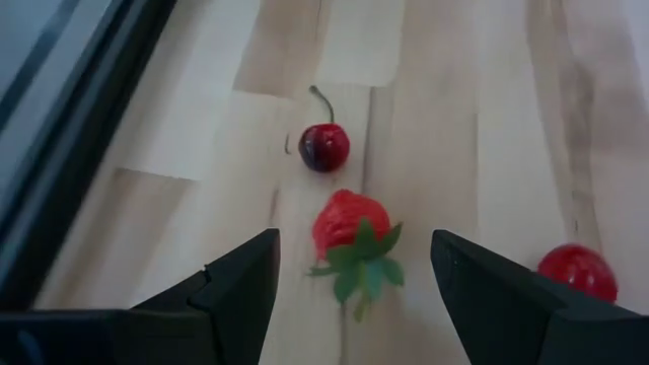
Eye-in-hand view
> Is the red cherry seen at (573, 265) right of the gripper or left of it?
Right.
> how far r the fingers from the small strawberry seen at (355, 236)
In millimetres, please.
roughly 10 millimetres
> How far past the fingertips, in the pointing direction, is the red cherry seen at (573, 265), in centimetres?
About 1.0 centimetres along the axis.
